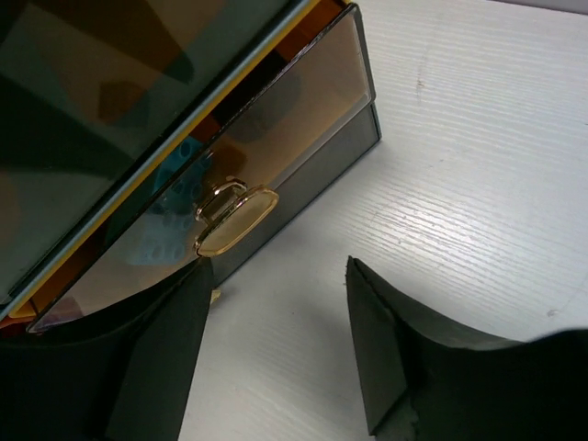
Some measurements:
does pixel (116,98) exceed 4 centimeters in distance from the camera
Yep.
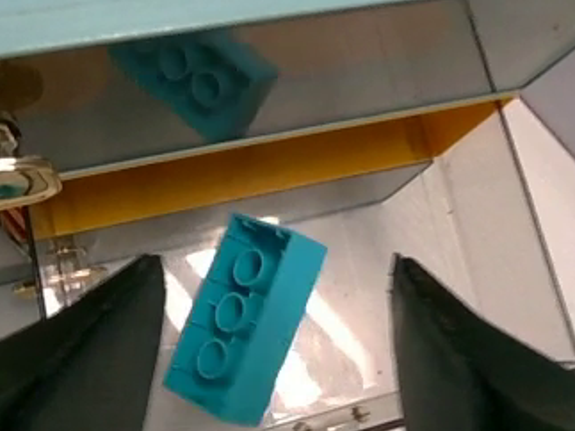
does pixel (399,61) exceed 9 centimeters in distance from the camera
Yep.
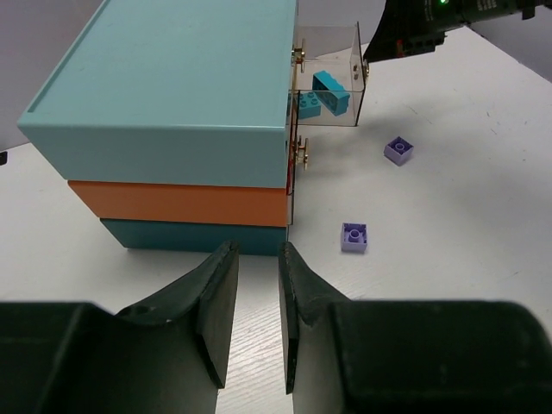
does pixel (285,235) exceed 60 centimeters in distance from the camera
Nope.
